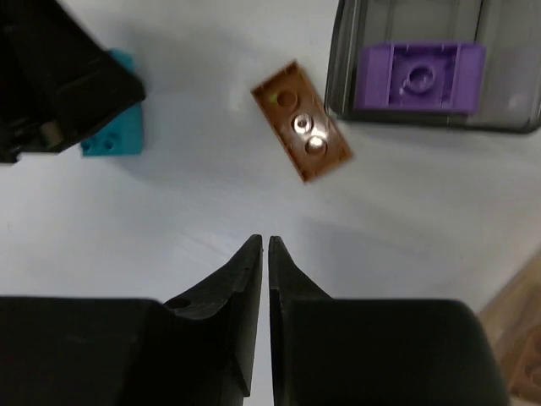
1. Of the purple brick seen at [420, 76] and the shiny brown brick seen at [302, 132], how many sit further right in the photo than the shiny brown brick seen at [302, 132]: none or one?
one
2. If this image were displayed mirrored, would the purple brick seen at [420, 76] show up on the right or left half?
left
